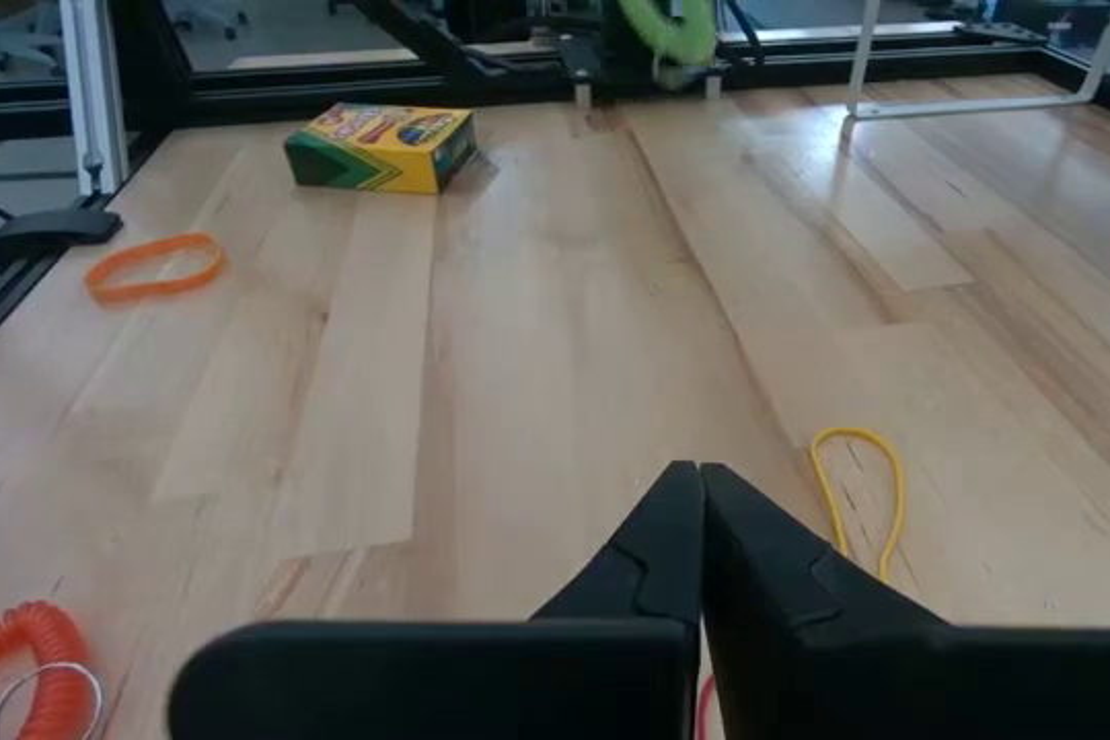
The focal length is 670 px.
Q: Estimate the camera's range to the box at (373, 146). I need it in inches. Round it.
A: 16 inches
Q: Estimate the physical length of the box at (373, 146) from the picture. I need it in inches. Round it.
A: 4 inches
